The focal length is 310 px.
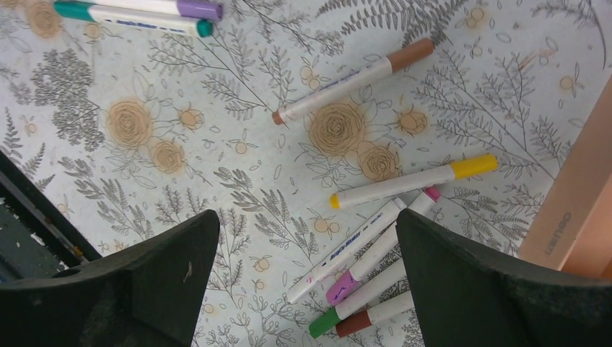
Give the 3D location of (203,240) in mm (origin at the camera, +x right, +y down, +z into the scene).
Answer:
(-43, 26, 126)

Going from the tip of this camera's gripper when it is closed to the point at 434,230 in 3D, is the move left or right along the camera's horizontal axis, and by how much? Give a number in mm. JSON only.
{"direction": "right", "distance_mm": 45}

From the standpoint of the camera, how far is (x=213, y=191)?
259 mm

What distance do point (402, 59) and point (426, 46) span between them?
19 millimetres

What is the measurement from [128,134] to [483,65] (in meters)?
0.28

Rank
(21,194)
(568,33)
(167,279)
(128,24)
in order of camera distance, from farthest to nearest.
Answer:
(21,194)
(128,24)
(568,33)
(167,279)

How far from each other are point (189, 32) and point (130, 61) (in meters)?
0.06

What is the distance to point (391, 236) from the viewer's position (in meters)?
0.24

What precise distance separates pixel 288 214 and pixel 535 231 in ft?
0.61

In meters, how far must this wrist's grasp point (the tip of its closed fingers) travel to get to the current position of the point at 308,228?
0.11

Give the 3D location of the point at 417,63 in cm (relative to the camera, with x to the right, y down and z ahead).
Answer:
(7.8, -8.2, 22.4)

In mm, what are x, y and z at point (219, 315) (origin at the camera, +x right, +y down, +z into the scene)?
(-80, 124, 279)

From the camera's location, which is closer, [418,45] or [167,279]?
[167,279]

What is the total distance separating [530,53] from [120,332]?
0.897 feet

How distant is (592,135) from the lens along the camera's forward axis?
0.21 metres

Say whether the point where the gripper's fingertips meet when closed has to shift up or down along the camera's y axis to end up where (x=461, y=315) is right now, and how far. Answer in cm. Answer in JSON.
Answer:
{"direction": "down", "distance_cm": 2.0}

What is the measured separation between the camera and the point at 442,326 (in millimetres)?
99

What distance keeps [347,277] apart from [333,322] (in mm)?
41

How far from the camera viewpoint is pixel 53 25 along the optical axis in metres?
0.25

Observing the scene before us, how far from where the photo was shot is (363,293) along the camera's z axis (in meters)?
0.25

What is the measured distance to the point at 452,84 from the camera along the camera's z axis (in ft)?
0.73

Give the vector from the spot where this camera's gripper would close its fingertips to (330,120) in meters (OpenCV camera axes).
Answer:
(0.017, -0.062, 0.089)

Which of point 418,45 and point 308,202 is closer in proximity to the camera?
point 418,45

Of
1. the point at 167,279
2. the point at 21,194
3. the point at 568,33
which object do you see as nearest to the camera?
the point at 167,279

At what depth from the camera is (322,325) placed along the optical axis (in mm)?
259

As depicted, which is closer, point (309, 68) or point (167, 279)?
point (167, 279)

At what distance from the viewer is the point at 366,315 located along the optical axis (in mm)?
254
